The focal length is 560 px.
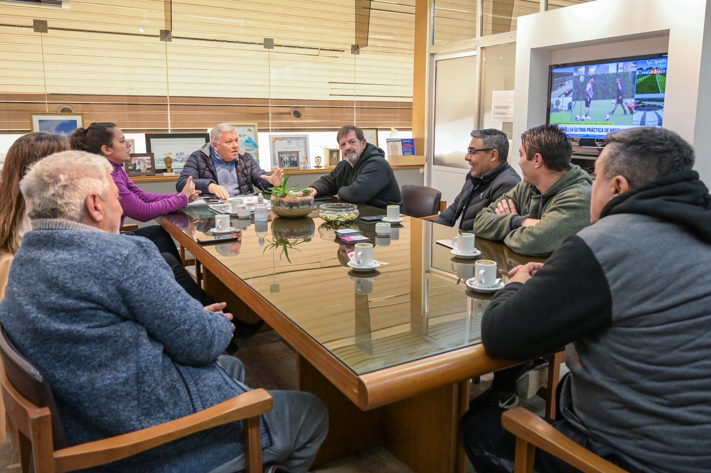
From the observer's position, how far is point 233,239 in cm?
268

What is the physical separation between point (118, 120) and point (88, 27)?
940mm

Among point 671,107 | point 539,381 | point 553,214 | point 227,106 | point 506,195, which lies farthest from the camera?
point 227,106

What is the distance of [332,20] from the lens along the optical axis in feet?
21.8

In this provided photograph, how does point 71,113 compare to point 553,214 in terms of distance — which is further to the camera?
point 71,113

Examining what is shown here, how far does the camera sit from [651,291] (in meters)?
1.22

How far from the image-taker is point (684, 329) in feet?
3.98

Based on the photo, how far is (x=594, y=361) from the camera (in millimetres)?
1341

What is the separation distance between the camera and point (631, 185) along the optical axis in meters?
1.36

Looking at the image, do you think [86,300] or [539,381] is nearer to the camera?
[86,300]

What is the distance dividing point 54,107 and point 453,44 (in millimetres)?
4270

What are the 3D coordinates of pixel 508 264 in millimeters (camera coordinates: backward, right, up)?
(-2154, 588, -107)

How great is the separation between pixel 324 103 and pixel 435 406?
5390 mm

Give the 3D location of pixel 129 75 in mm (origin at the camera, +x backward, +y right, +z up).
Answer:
(-5852, -2360, 1683)

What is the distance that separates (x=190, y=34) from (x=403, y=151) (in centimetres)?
276

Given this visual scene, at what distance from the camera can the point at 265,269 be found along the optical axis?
213cm

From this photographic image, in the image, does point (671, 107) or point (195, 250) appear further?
point (671, 107)

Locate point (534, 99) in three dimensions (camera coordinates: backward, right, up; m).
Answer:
(-5.12, 1.64, 1.25)

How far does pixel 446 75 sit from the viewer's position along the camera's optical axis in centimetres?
665

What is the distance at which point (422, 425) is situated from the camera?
2.02 meters

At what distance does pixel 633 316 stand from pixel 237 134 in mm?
5272

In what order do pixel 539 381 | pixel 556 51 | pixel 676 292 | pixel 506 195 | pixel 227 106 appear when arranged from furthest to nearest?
pixel 227 106, pixel 556 51, pixel 506 195, pixel 539 381, pixel 676 292

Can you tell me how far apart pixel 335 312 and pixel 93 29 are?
5289 mm
